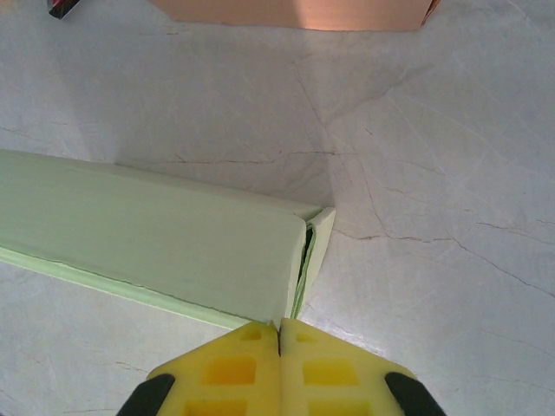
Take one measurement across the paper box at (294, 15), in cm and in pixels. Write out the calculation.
Real size: about 14.5 cm
Endpoints: (168, 15), (428, 15)
Size in the image = 428 - 168 = 260 px
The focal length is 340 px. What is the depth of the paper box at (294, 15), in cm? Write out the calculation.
Distance = focal length * real size / size in the image = 340 * 14.5 / 260 = 19.0 cm
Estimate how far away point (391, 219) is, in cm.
19.6
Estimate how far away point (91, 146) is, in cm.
23.9
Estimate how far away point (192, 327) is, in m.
0.24
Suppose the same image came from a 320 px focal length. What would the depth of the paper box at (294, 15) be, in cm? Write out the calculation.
Distance = focal length * real size / size in the image = 320 * 14.5 / 260 = 17.8 cm
